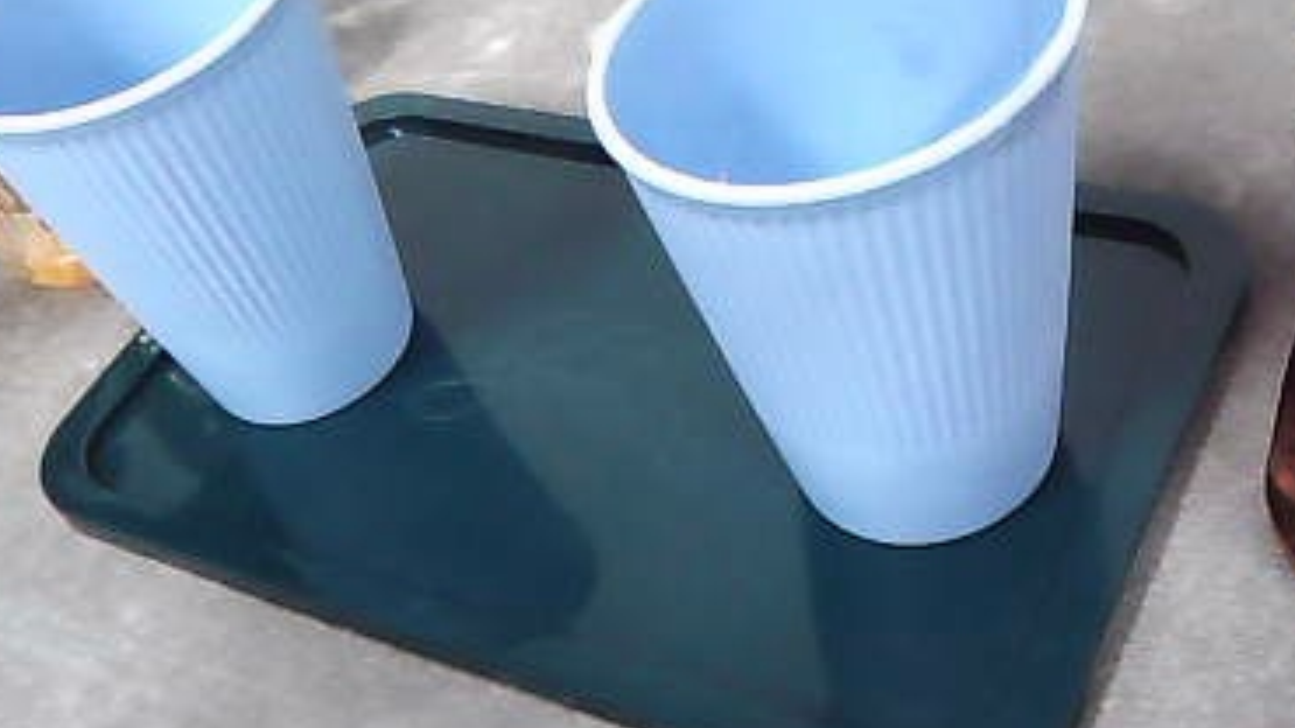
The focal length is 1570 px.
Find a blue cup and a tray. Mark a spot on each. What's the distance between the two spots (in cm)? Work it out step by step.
Blue cup: pixel (166, 8), depth ≈ 37.3 cm
Tray: pixel (554, 509), depth ≈ 36.0 cm
Offset across the image ≈ 14.9 cm
Depth offset = 37.3 − 36.0 = 1.3 cm
Straight-line distance = √(offset across the image² + depth offset²) = √(14.9² + 1.3²) = 15.0 cm
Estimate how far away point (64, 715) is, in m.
0.363
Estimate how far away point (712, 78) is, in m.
0.304
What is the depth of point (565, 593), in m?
0.344
